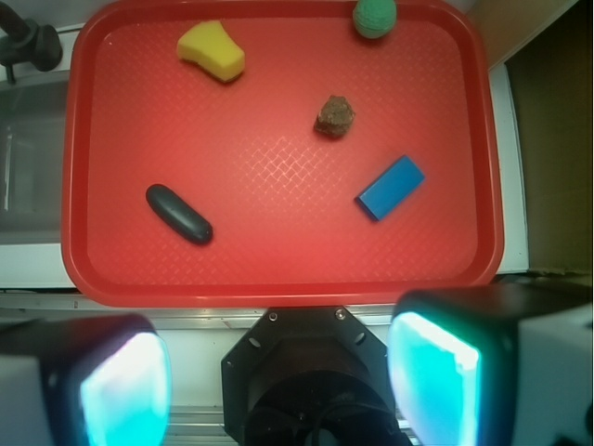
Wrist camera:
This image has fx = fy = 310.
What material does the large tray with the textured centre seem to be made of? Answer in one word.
Plastic
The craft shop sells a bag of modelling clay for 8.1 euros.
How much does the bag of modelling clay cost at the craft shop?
The bag of modelling clay costs 8.1 euros.
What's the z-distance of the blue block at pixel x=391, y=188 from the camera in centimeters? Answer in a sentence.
From the look of it, the blue block at pixel x=391, y=188 is 27.4 cm from the camera.
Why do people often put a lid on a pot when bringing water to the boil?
A lid keeps the heat in, so the water boils sooner.
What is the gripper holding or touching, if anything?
The gripper isn't holding or touching anything.
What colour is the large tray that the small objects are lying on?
Bright red
